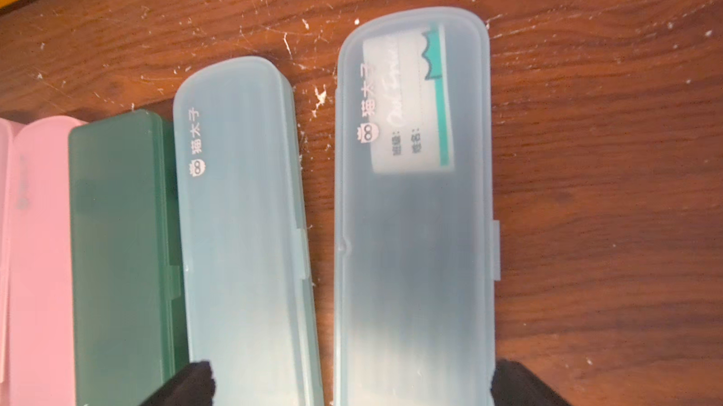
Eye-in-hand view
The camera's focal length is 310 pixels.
Q: Give me the side offset to the end teal case at 414,240, measured from the fingertips.
A: right 3.5 cm
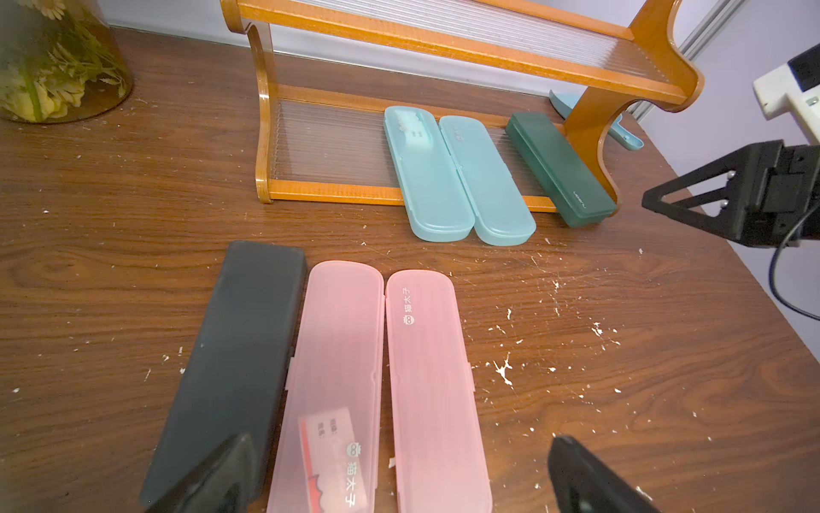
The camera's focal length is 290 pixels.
Q: Give me the side offset to the black case at 248,355, measured from the fingertips.
A: left 12.6 cm
